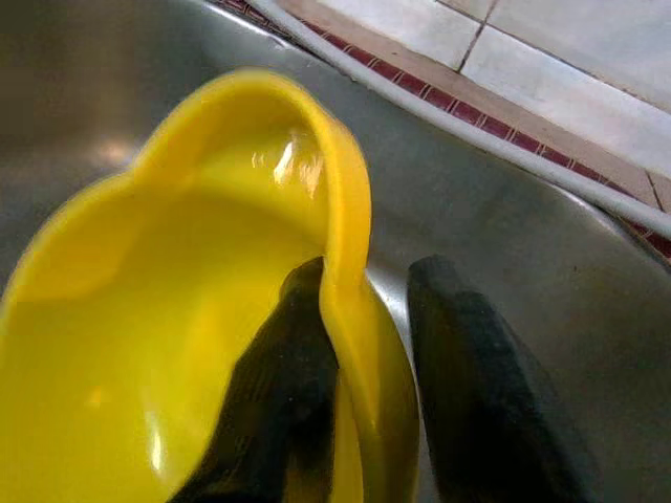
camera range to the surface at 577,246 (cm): 23.0
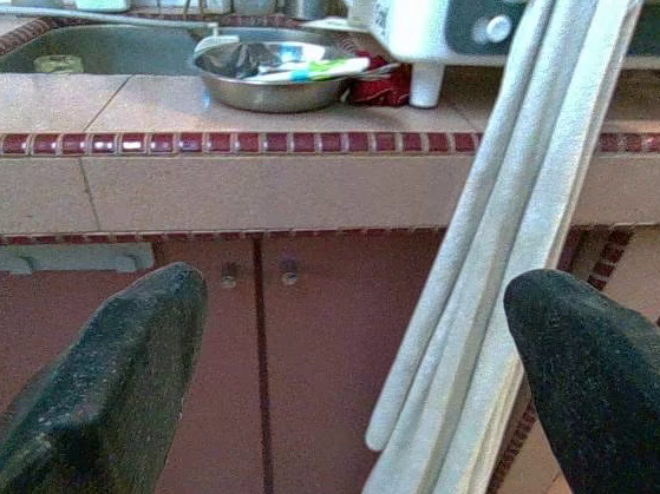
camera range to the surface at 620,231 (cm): 43.8
